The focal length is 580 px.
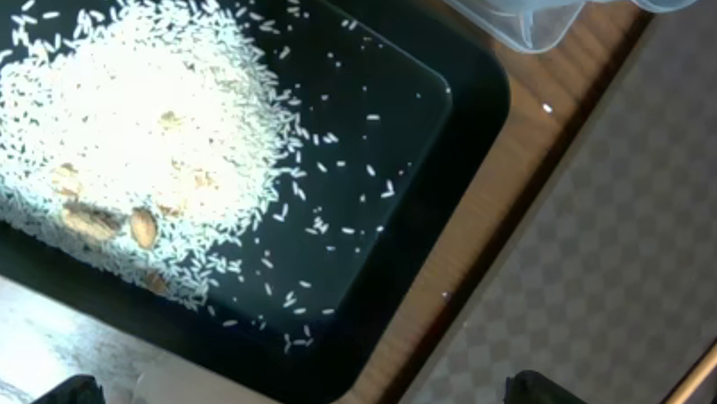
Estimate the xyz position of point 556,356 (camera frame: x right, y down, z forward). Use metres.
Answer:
(0.114, 0.090, 0.350)

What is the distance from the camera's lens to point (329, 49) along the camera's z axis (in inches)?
11.26

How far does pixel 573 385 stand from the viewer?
35.6 cm

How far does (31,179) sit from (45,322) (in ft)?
0.235

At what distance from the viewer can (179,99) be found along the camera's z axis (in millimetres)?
267

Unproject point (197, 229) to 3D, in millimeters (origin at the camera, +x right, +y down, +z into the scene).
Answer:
(-79, 14, 280)

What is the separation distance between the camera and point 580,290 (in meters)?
0.347

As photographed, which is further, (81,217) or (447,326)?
(447,326)

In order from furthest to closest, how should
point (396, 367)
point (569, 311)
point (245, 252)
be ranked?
point (569, 311)
point (396, 367)
point (245, 252)

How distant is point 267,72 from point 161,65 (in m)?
0.050

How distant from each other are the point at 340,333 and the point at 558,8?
0.202 meters

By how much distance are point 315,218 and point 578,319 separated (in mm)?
169

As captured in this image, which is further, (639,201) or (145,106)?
(639,201)

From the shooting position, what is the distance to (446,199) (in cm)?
28.2

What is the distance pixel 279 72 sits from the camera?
0.280 m

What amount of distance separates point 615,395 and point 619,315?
51 millimetres

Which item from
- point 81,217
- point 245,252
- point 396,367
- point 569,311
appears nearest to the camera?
point 81,217

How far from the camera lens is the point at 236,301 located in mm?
292

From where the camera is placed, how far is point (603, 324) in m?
0.355

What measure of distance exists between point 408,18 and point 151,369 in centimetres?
21.4

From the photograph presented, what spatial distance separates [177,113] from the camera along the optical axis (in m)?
0.268

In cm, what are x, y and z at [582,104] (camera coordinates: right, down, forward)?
(12.2, -5.4, 33.2)
